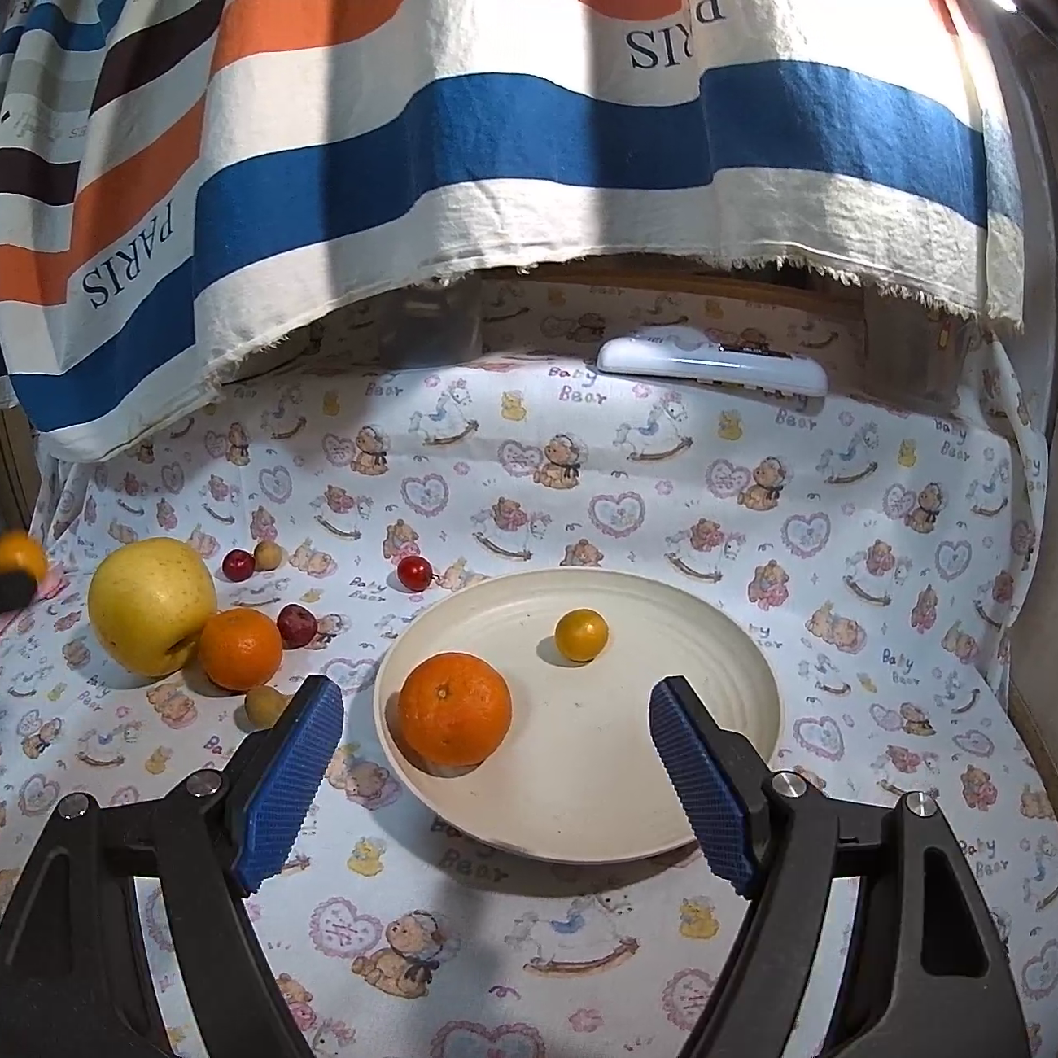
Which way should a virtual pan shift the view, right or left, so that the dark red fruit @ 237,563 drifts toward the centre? left
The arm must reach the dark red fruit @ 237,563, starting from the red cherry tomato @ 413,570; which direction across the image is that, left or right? left
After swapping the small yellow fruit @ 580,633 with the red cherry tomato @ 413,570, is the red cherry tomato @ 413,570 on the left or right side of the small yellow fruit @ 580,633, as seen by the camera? right
